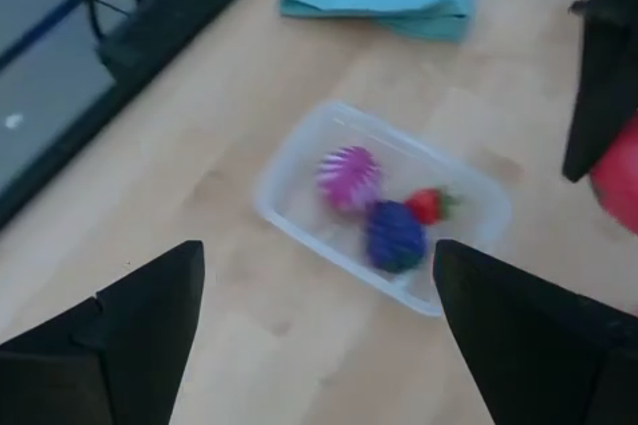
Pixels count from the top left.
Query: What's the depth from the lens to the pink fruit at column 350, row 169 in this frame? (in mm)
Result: 358 millimeters
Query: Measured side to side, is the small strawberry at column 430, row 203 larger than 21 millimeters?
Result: yes
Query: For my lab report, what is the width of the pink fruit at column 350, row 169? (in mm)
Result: 53 millimeters
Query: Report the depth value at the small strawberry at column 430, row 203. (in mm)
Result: 354 millimeters
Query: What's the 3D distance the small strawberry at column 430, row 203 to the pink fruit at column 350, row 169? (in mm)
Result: 71 millimeters
